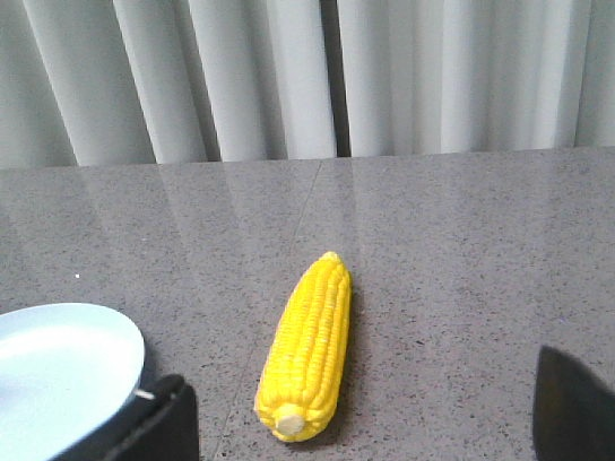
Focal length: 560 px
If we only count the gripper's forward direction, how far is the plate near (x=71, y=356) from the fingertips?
26.2 centimetres

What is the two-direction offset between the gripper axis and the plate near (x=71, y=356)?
left by 21.6 centimetres / down by 14.2 centimetres

